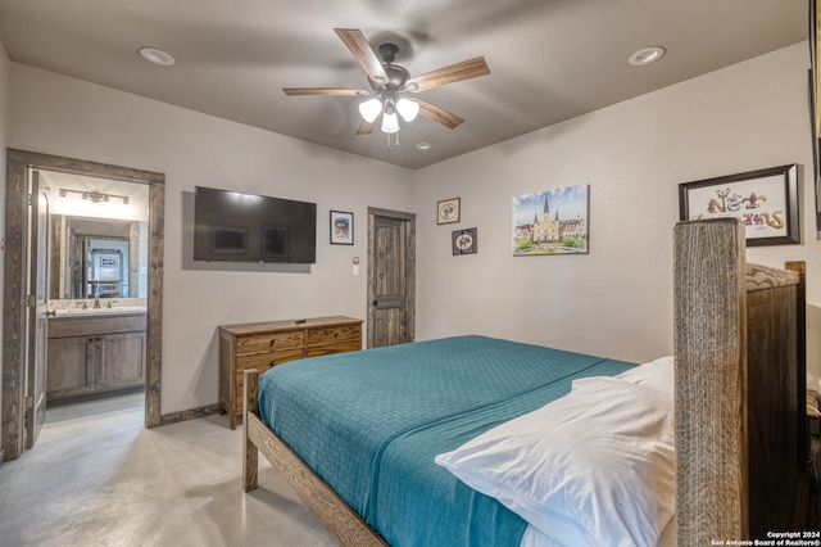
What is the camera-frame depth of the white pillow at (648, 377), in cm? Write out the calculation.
Opposite edges: (615, 376), (674, 376)
Real span parallel to the image plane ≈ 25.6 cm
Apparent span = 674 - 615 = 59 px
Focal length ≈ 360 px
Depth = focal length * real span / apparent span = 360 * 25.6 / 59 = 156.2 cm
